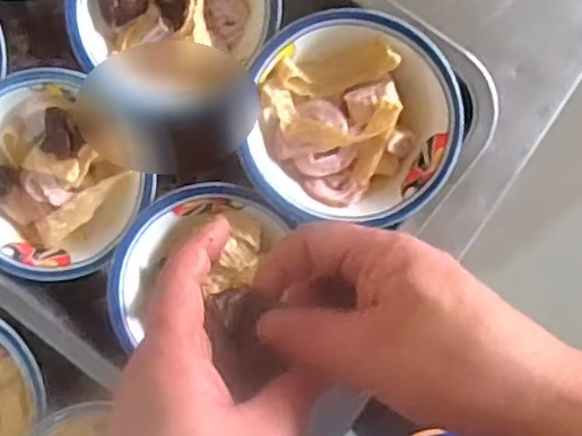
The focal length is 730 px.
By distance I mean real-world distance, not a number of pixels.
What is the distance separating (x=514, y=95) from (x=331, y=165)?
0.13m

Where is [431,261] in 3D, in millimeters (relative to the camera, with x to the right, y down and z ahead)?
(57, 17, 329)

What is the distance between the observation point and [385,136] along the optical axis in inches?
17.56

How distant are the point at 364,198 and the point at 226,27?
0.449 ft

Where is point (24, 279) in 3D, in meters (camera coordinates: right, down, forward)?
(-0.165, 0.039, 0.436)

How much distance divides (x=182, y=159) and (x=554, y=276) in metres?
0.94

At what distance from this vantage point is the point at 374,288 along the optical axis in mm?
336

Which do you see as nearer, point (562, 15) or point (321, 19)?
point (321, 19)

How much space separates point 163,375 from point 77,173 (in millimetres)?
173

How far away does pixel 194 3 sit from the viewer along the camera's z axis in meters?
0.43

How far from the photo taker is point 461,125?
0.44 m

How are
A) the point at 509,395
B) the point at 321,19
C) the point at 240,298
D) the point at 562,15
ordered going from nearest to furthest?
1. the point at 509,395
2. the point at 240,298
3. the point at 321,19
4. the point at 562,15

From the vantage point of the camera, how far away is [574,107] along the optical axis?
1235 millimetres

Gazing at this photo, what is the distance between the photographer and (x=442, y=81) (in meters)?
0.44

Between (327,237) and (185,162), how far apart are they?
16.2 centimetres

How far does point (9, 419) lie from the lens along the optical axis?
1.444 ft

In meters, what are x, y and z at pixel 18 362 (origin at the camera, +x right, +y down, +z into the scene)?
(-0.172, 0.091, 0.446)

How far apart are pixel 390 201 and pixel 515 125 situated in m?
0.11

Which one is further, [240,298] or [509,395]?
[240,298]

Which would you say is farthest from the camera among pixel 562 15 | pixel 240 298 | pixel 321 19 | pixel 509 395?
pixel 562 15

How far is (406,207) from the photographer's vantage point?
44.5 cm

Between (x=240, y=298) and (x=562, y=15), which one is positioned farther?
(x=562, y=15)

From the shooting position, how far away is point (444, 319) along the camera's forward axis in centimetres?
30.8
